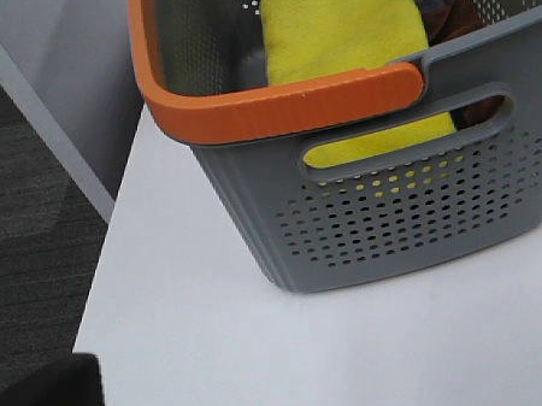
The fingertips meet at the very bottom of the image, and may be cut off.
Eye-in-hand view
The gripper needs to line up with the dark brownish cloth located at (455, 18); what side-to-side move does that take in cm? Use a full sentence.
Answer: The left-right offset of the dark brownish cloth located at (455, 18) with respect to the end effector is 9.9cm right.
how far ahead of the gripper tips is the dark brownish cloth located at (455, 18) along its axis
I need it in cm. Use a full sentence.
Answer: Only counting the approach direction, the dark brownish cloth located at (455, 18) is forward of the fingertip plane by 42.9cm.
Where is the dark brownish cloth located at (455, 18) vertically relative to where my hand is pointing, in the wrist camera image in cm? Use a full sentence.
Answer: The gripper-frame vertical offset from the gripper line to the dark brownish cloth located at (455, 18) comes out to 6.7cm up.
